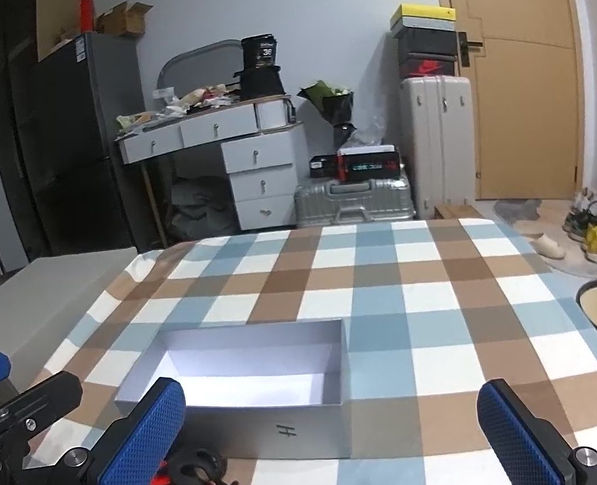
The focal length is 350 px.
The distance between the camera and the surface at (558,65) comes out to 146 centimetres.
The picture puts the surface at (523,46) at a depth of 148 centimetres.
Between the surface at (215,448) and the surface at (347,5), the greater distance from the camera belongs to the surface at (347,5).
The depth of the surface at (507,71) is 157 centimetres.
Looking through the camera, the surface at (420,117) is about 134 centimetres away.
